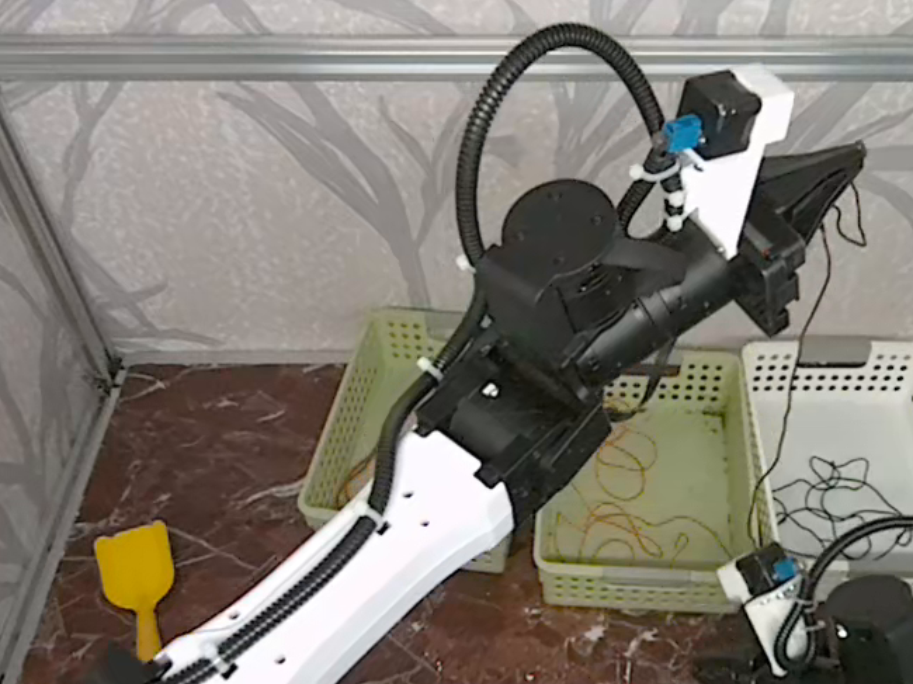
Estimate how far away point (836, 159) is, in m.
0.574
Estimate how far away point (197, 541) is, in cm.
107.2
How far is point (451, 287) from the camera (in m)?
1.206
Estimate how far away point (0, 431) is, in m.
1.073
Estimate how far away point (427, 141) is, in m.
1.060
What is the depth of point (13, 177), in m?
1.038
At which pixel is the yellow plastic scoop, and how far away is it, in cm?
(138, 565), 104.3 cm
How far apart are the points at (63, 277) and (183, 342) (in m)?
0.163
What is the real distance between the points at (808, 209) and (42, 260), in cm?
87.0
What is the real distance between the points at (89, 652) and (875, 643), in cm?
73.2
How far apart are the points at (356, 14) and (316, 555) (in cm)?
64.5
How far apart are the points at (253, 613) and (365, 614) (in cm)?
5.3
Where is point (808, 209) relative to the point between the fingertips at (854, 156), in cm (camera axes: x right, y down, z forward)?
-2.5, 2.9, 0.6
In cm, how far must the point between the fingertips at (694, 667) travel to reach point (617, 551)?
21.0
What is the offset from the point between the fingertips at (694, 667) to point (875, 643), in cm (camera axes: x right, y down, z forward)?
9.5, -5.4, -18.0
